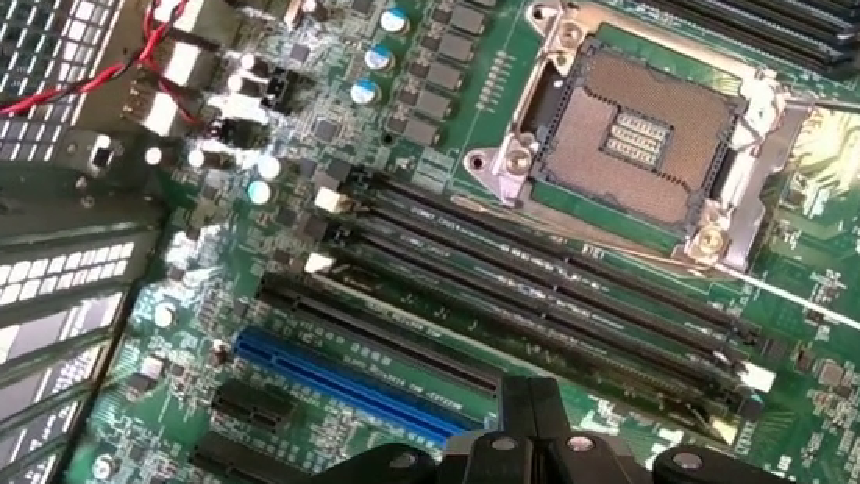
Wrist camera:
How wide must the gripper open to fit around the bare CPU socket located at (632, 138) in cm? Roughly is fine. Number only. 6
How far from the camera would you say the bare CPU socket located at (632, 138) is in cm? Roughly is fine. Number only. 21
